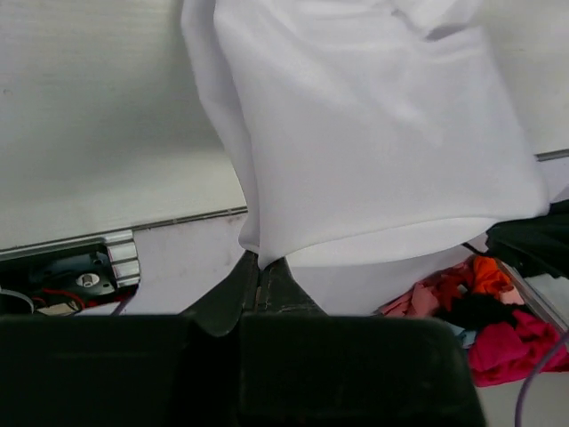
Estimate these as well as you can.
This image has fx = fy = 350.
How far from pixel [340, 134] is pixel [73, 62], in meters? 0.169 m
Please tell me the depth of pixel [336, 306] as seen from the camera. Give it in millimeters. 692 mm
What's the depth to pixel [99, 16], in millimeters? 189 mm
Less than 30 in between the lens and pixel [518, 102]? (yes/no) yes
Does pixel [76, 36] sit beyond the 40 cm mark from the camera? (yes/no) no
